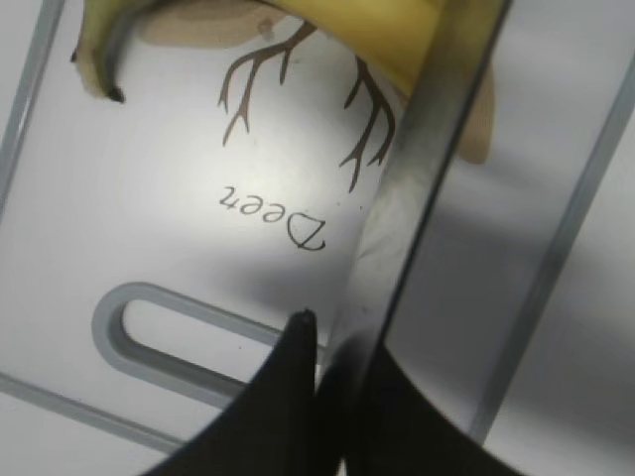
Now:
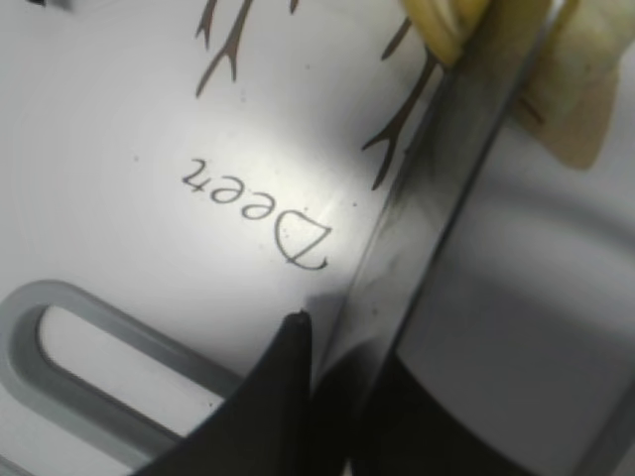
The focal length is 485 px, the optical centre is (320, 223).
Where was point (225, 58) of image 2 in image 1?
[240, 118]
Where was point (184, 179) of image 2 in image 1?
[220, 201]
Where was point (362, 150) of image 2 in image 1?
[339, 167]
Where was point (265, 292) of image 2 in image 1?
[285, 270]
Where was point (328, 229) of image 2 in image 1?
[323, 222]
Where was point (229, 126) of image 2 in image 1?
[248, 162]
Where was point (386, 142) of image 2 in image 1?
[354, 160]
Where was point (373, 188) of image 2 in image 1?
[349, 192]
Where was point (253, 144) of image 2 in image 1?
[266, 172]
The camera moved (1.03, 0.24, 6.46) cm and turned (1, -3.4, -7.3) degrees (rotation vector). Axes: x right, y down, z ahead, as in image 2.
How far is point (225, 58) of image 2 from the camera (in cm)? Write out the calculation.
Same point in image 1: (240, 118)
Lens distortion: small
Corrected for the turn = (240, 118) rotated by (-1, 3.4, 7.3) degrees = (283, 120)
Shift in y = 120 - 58 = 62 px
Pixels from centre = 120 - 223 = -103 px
Depth = (focal length * move down - pixels from centre * move ahead) / shift = (485 * 0.24 - (-103) * 6.46) / 62 = (116.4 - (-665.38)) / 62 = 781.78 / 62 = 12.6 cm
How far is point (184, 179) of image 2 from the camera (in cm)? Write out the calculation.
Same point in image 1: (220, 201)
Lens distortion: small
Corrected for the turn = (220, 201) rotated by (-1, 3.4, 7.3) degrees = (253, 199)
Shift in x = 253 - 184 = 69 px
Pixels from centre = 253 - 320 = -67 px
Depth = (focal length * move right - pixels from centre * move ahead) / shift = (485 * 1.03 - (-67) * 6.46) / 69 = (499.55 - (-432.82)) / 69 = 932.37 / 69 = 13.5 cm
